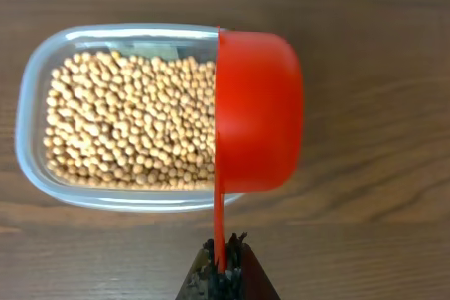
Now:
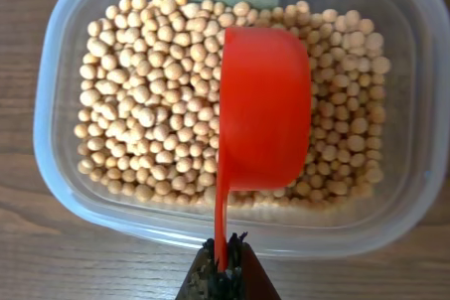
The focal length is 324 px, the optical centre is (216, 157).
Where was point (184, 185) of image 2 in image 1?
[122, 174]
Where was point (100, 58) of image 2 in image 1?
[61, 92]
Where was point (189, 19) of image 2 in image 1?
[122, 67]
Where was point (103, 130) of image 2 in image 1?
[64, 141]
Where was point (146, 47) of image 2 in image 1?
[93, 85]
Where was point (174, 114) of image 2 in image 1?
[114, 129]
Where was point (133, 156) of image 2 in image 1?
[86, 157]
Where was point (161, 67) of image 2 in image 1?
[104, 97]
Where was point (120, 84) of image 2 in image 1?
[75, 110]
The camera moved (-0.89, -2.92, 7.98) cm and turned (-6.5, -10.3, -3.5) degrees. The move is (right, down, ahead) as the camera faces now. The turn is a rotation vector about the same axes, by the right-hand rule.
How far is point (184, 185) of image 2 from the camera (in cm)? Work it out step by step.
Match in image 1: (122, 174)
Lens distortion: small
Corrected for the turn = (122, 174) rotated by (6.5, 10.3, 3.5) degrees = (183, 133)
Disparity in y = 133 - 185 = -52 px
Pixels from centre = 133 - 157 = -24 px
Depth = (focal length * move down - pixels from centre * move ahead) / disparity = (324 * (-2.92) - (-24) * 7.98) / (-52) = (-946.08 - (-191.52)) / (-52) = -754.56 / (-52) = 14.5 cm
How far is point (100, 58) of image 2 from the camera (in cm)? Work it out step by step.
Match in image 1: (61, 92)
Lens distortion: small
Corrected for the turn = (61, 92) rotated by (6.5, 10.3, 3.5) degrees = (129, 51)
Disparity in x = 129 - 100 = 29 px
Pixels from centre = 129 - 216 = -87 px
Depth = (focal length * move right - pixels from centre * move ahead) / disparity = (324 * (-0.89) - (-87) * 7.98) / 29 = (-288.36 - (-694.26)) / 29 = 405.9 / 29 = 14.0 cm
